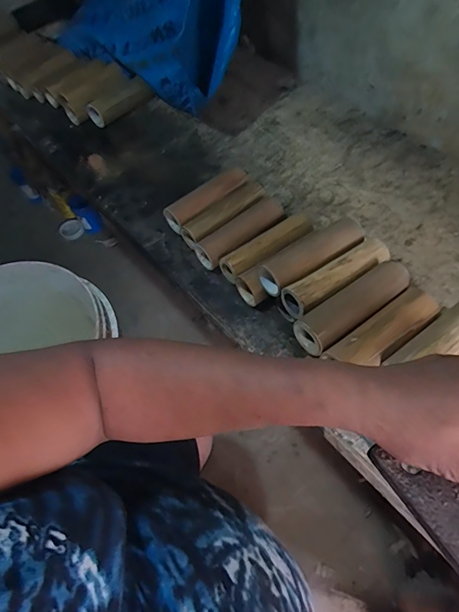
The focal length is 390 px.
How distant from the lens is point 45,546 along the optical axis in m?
0.232

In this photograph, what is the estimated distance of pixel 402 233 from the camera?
765 millimetres

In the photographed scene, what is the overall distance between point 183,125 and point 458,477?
0.929 m

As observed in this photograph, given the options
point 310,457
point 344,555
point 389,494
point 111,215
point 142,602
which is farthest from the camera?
point 310,457

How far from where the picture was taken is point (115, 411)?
30.8 centimetres

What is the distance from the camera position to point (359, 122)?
961mm

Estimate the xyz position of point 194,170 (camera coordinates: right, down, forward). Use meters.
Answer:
(-0.079, -0.301, 0.869)

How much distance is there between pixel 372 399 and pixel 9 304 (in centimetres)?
80.4

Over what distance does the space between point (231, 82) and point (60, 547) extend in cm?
106.3

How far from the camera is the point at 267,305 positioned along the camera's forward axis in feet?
2.189

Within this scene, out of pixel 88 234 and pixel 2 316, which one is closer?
pixel 2 316

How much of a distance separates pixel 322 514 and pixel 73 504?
859 mm

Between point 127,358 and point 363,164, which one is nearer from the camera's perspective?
point 127,358

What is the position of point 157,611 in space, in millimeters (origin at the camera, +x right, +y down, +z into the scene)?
(-51, 215, 275)

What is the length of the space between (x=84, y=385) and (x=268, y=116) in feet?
2.924

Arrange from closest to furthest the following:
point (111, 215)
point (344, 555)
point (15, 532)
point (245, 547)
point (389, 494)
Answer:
1. point (15, 532)
2. point (245, 547)
3. point (389, 494)
4. point (111, 215)
5. point (344, 555)

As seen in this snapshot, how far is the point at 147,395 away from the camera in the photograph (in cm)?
30.9

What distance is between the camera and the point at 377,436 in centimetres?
27.4

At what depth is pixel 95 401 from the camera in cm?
31.3

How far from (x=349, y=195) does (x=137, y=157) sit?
497 millimetres

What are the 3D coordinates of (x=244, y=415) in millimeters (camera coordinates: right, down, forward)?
(12, 85, 304)

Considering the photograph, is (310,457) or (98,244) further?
(98,244)

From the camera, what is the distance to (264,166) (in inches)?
34.48
